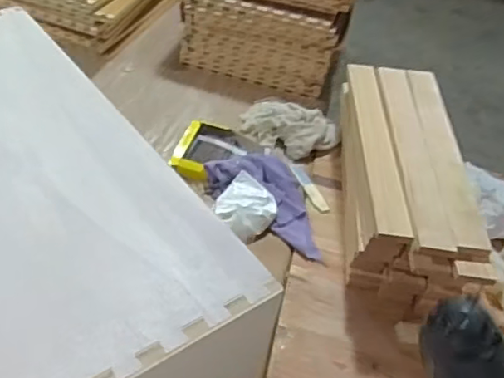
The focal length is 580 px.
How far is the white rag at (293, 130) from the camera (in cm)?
100.8
